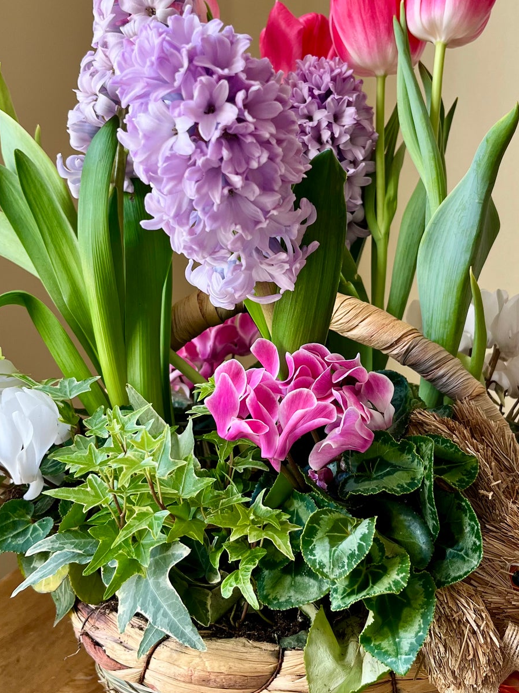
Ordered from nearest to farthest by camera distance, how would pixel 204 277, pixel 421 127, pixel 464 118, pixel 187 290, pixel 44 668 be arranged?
pixel 204 277 → pixel 421 127 → pixel 44 668 → pixel 464 118 → pixel 187 290

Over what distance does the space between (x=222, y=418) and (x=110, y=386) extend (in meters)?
0.14

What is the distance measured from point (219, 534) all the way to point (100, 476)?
0.22 feet

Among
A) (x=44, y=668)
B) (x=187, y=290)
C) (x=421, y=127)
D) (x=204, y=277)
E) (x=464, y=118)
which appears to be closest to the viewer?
(x=204, y=277)

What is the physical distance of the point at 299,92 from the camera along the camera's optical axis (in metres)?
0.57

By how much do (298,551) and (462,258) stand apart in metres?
0.19

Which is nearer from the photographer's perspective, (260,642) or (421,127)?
(260,642)

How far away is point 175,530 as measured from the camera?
16.7 inches

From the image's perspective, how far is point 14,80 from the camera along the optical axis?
1.28 metres

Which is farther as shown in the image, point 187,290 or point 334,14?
point 187,290

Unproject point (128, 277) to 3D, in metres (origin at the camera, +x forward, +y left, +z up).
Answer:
(0.54, 0.08, 0.04)

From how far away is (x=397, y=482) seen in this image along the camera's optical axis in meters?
0.42

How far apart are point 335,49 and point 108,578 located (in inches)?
15.1

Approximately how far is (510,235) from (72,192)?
3.34 ft

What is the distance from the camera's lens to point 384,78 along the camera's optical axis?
593 millimetres

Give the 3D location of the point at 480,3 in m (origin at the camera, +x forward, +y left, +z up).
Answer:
(0.51, -0.13, 0.21)

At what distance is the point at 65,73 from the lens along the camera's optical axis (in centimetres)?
137

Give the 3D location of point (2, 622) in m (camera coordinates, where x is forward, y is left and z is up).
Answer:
(0.75, 0.22, -0.23)

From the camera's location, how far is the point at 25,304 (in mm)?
561

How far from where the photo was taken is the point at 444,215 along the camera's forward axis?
1.63ft

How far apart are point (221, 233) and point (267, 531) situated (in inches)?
5.8

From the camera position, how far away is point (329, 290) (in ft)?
1.50

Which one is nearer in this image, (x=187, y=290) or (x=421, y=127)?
(x=421, y=127)
